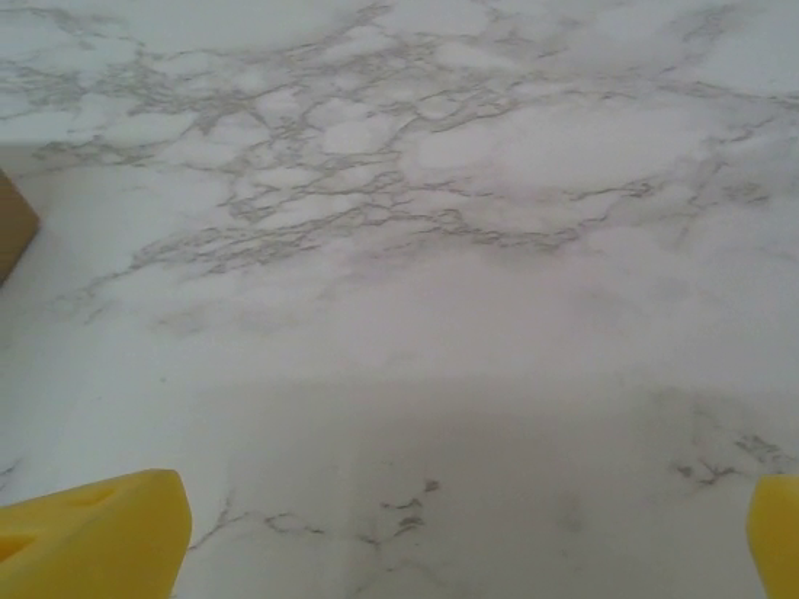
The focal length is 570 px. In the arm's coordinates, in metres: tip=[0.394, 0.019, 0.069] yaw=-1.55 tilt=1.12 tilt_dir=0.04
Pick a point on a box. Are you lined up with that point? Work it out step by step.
Box: pixel (18, 217)
Where the gripper would land if it went straight down: (479, 580)
Offset right in the picture ≈ -0.165 m
Offset up in the picture ≈ 0.114 m
Picture right, in the arm's axes = (cos(yaw), sin(yaw)) = (cos(-1.55), sin(-1.55)) = (0.021, -1.000)
Picture up, in the arm's axes = (-sin(yaw), cos(yaw)) = (1.000, 0.021)
Move = offset right × picture right + offset up × picture up = -0.165 × (0.021, -1.000) + 0.114 × (1.000, 0.021) = (0.111, 0.167) m
Goal = tip + move = (0.394, 0.019) + (0.111, 0.167) = (0.505, 0.186) m
Length of the move = √(0.111² + 0.167²) = 0.201 m
Lined up (within 0.02 m)? 0.201 ≥ 0.02, so no
